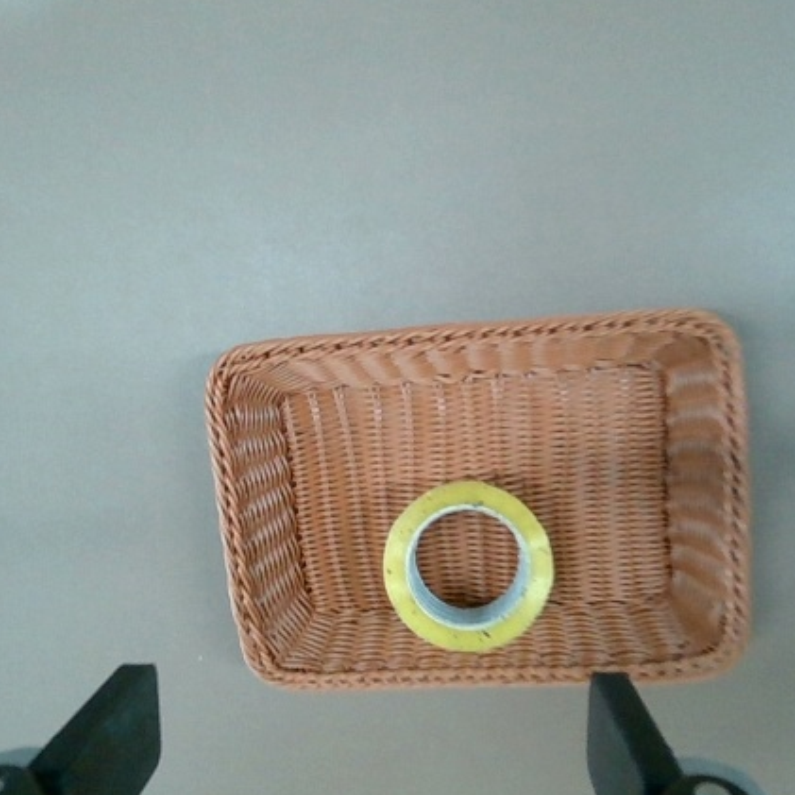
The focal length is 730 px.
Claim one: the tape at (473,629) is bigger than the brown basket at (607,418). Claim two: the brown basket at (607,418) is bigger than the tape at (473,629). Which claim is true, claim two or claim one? claim two
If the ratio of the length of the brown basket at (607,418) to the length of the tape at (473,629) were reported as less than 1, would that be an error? yes
